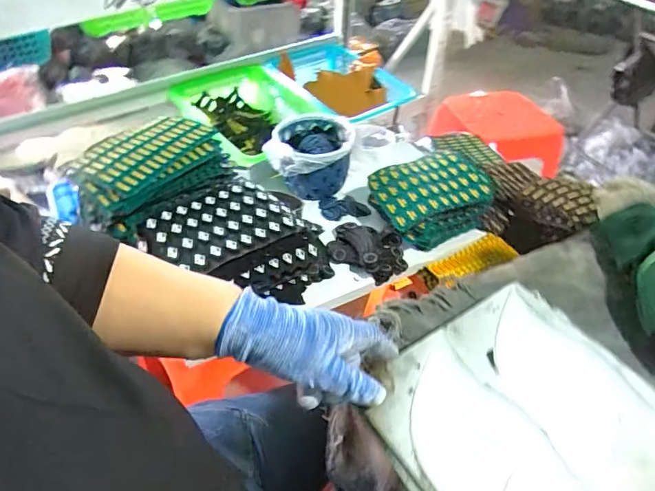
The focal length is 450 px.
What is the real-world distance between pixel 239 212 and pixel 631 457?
0.531 meters

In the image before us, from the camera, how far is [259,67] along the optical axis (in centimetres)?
130.8

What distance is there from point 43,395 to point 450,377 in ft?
1.021

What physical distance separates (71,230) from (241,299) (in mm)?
141

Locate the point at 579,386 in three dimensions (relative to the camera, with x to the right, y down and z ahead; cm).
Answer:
(22.0, 12.3, 39.5)

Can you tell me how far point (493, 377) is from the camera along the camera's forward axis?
397mm

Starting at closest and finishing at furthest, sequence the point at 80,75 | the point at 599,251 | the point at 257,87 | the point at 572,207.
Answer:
the point at 599,251
the point at 572,207
the point at 257,87
the point at 80,75

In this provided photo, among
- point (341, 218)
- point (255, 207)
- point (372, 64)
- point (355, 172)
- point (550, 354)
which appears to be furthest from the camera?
point (372, 64)

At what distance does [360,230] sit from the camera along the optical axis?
2.928 ft

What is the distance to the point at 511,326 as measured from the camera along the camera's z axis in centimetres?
43.5

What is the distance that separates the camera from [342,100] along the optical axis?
55.74 inches

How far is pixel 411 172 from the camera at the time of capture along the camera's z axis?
907 mm

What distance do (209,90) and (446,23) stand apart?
26.16 inches

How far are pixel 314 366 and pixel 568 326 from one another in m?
0.269

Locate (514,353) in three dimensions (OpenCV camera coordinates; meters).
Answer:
(0.171, 0.099, 0.415)

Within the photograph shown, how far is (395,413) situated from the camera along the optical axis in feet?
1.209

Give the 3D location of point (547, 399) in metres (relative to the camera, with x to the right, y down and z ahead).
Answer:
(0.188, 0.132, 0.387)

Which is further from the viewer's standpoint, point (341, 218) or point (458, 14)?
point (458, 14)

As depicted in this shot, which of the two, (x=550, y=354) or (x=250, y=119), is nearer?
(x=550, y=354)

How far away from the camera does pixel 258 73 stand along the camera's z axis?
1.298 meters

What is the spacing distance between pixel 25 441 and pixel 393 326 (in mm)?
344

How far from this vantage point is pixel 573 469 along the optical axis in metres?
0.347

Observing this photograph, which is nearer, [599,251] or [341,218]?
[599,251]
